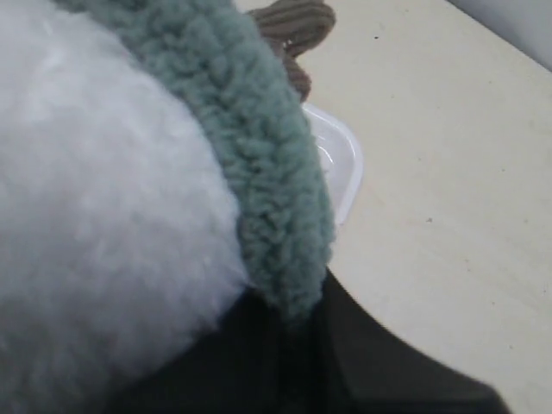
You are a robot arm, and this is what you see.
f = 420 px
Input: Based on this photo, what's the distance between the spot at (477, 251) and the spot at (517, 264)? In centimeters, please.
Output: Approx. 3 cm
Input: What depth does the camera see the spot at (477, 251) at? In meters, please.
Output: Approx. 0.29 m
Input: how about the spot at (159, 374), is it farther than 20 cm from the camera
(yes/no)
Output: No
